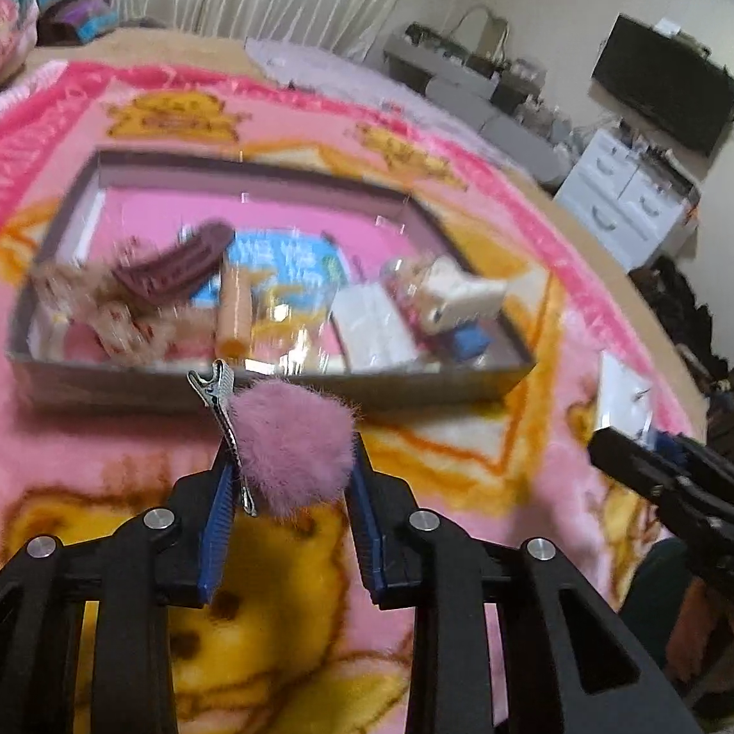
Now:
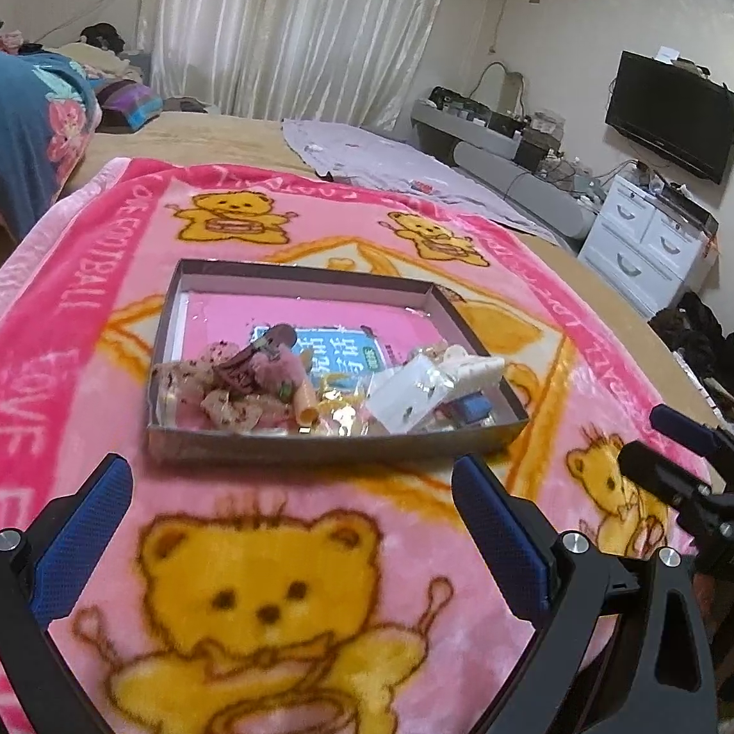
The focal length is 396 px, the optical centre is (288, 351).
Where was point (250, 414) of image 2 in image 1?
[159, 338]
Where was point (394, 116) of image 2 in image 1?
[366, 47]
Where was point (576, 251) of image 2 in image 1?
[550, 196]
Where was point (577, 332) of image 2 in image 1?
[565, 272]
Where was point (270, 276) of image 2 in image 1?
[209, 168]
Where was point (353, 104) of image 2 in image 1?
[324, 30]
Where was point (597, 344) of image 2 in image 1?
[585, 288]
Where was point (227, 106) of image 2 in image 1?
[189, 26]
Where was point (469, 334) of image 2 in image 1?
[454, 253]
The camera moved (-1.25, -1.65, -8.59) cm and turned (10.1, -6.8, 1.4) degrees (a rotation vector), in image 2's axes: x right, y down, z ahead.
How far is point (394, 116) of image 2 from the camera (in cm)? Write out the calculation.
Match in image 1: (366, 47)
Lens distortion: too large to triangulate
Estimated depth ≈ 255.8 cm
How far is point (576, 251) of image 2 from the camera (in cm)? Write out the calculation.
Match in image 1: (550, 196)
Lens distortion: too large to triangulate
Estimated depth ≈ 145.9 cm
